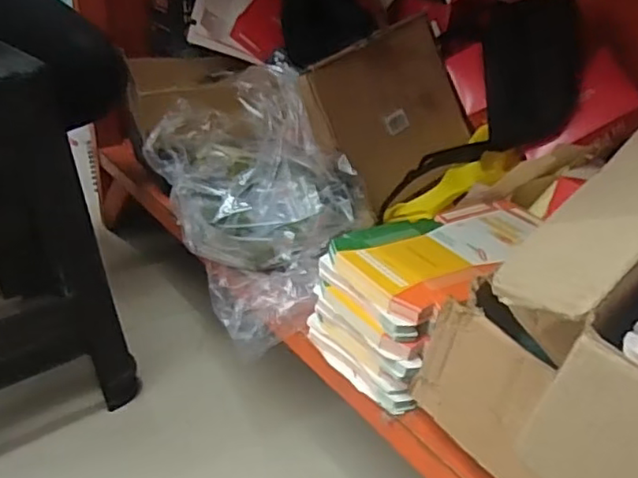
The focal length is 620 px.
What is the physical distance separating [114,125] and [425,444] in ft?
3.158

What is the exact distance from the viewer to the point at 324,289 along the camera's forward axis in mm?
774

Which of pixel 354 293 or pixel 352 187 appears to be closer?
pixel 354 293

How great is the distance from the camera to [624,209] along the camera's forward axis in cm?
48.9

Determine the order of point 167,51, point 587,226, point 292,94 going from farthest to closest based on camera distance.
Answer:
point 167,51
point 292,94
point 587,226

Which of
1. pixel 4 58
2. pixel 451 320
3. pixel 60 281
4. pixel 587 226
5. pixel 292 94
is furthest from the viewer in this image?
pixel 292 94

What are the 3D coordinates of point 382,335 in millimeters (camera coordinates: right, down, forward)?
(70, 107, 690)

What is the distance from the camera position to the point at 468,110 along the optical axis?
1072 millimetres

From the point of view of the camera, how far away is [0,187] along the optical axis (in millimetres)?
719

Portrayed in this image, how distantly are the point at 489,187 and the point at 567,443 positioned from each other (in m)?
0.530

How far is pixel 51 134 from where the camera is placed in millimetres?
750

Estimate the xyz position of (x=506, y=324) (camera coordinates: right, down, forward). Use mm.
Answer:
(181, 82, 615)

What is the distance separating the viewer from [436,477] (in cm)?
63.9

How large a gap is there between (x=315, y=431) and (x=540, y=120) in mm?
624

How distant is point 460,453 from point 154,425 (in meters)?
0.537

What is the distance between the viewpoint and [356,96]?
99.5 centimetres

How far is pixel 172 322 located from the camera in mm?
1025

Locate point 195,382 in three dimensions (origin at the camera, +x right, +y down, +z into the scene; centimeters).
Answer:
(-20.8, 24.0, 103.2)

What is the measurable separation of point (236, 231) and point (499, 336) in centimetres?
44.5

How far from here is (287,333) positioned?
0.827 meters

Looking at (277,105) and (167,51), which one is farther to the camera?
(167,51)

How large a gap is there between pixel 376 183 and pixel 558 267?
565 millimetres

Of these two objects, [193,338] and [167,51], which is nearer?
[193,338]
